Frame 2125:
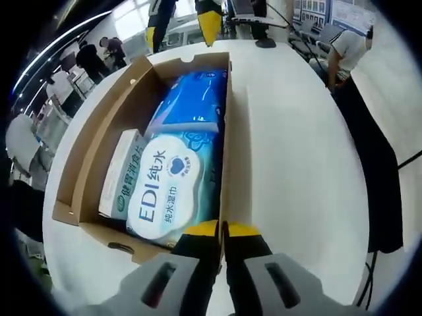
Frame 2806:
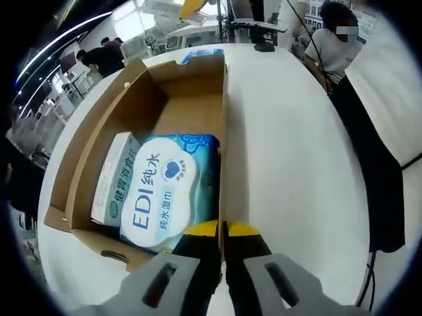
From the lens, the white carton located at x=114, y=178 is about 0.119m away.
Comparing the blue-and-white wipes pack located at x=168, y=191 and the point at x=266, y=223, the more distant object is the point at x=266, y=223.
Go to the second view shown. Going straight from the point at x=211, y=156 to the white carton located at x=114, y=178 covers 0.112m.
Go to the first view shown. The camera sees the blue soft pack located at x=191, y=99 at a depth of 0.173m.
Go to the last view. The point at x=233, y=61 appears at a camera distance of 0.357m.
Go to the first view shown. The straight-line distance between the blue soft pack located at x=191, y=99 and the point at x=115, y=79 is 0.700m.
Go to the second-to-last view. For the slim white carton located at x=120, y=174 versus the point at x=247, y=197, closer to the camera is the slim white carton located at x=120, y=174.
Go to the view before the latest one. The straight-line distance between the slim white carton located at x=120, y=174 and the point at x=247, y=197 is 0.158m.
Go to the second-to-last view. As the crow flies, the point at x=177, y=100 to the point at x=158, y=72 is 0.117m.
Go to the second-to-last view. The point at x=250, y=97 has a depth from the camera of 0.255m.
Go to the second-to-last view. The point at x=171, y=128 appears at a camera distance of 0.163m.
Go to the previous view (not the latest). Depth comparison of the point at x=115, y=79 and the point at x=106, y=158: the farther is the point at x=115, y=79.
